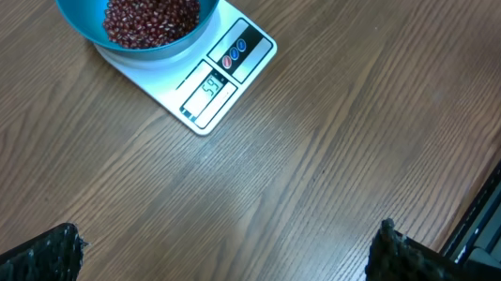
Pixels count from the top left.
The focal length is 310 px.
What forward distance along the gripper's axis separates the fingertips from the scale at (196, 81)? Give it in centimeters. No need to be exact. The scale at (196, 81): 28 cm.
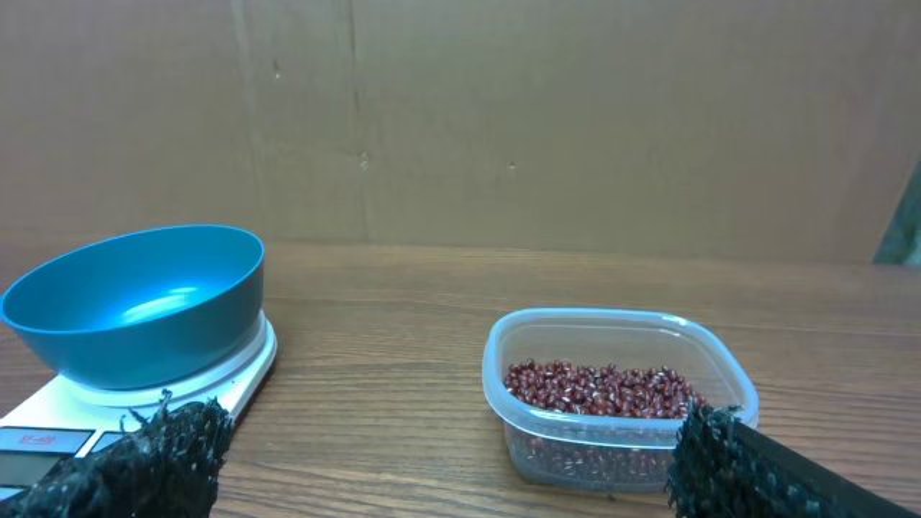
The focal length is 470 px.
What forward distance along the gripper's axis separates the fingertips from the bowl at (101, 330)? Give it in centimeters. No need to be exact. The bowl at (101, 330): 16 cm.
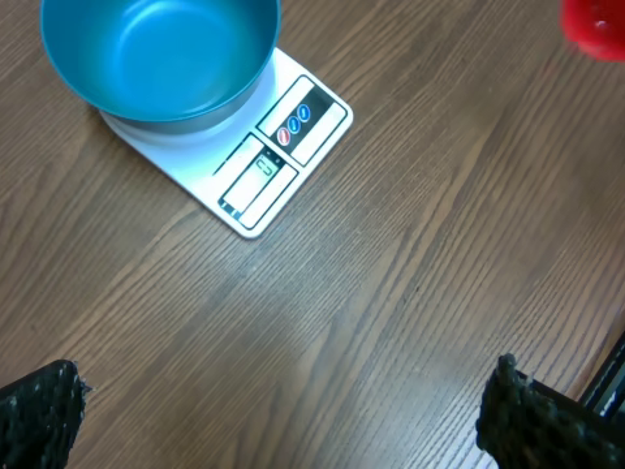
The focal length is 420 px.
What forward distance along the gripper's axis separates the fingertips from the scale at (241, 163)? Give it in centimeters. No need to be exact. The scale at (241, 163): 28 cm.
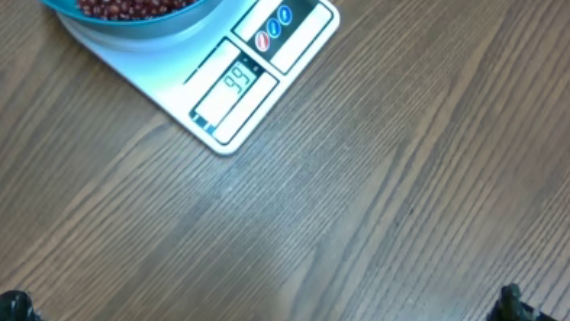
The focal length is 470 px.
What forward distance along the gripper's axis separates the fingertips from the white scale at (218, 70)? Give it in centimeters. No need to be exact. The white scale at (218, 70): 28 cm.
